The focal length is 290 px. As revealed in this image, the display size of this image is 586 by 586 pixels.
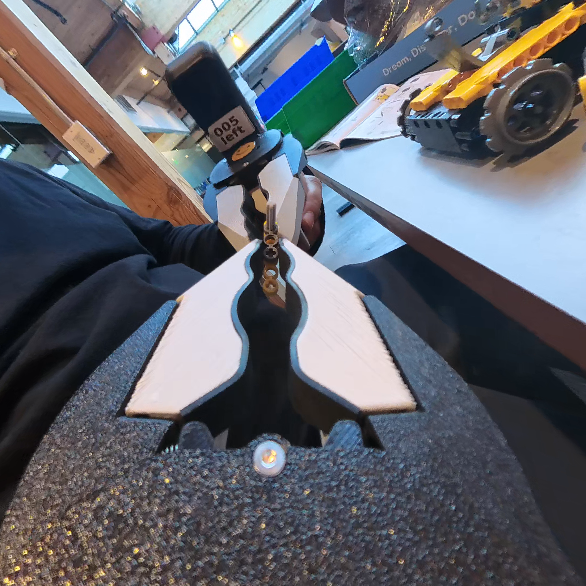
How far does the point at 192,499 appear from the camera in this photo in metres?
0.048

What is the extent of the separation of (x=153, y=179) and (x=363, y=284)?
87.9cm

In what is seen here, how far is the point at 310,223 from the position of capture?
26.3 cm

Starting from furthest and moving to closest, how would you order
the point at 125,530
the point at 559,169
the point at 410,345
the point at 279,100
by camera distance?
the point at 279,100, the point at 559,169, the point at 410,345, the point at 125,530

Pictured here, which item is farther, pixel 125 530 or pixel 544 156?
pixel 544 156

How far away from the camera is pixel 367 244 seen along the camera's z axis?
1.547 m

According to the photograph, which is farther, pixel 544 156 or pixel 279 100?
pixel 279 100

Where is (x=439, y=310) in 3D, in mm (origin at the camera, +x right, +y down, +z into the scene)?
(129, 14, 274)

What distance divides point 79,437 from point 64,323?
0.497ft

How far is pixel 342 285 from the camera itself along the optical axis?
0.104 metres

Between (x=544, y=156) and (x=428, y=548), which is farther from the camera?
(x=544, y=156)

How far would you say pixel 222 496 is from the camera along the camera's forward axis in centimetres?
4.9

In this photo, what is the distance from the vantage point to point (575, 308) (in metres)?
0.092

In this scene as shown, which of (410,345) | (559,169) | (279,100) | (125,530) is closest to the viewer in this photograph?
(125,530)

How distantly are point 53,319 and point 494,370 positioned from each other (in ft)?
0.966

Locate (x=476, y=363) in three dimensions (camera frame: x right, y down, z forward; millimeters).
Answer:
(135, 50, 233)

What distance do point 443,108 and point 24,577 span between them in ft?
0.823

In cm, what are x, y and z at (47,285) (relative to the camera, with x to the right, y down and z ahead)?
(-17.3, -0.6, 19.1)

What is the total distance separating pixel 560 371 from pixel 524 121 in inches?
5.78

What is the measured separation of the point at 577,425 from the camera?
0.541 feet

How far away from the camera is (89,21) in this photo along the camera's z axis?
11.534 ft

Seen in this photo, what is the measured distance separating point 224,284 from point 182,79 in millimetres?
193

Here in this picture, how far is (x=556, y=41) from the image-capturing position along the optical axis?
0.146 metres
